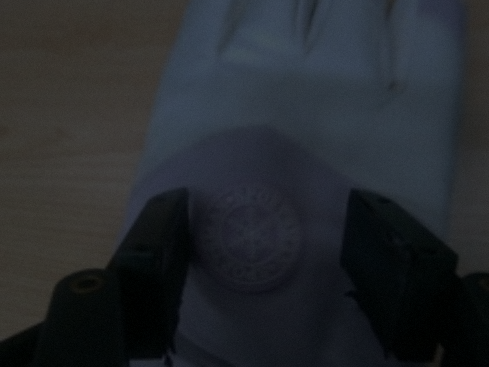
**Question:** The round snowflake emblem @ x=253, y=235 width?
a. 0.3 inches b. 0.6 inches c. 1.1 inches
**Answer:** c.

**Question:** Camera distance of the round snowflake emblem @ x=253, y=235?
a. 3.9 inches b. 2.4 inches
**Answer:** a.

